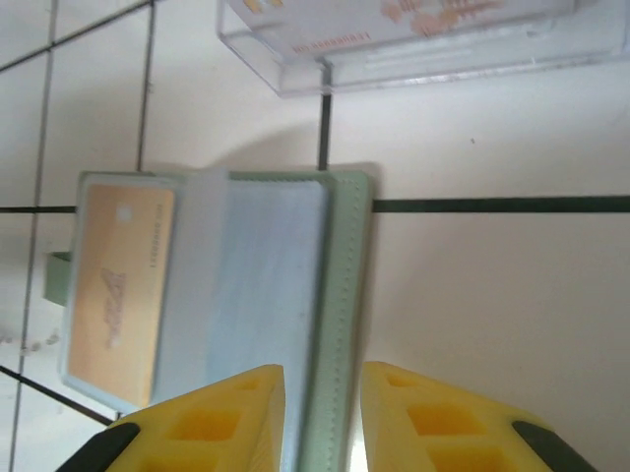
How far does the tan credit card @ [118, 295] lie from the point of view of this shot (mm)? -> Approximately 159 millimeters
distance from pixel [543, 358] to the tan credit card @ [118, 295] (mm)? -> Approximately 151 millimeters
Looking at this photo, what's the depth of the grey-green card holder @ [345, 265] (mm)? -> Approximately 114 millimeters
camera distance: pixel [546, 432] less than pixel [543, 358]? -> Yes
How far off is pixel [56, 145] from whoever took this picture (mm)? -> Approximately 223 millimeters
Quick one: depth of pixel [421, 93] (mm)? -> Approximately 110 millimeters
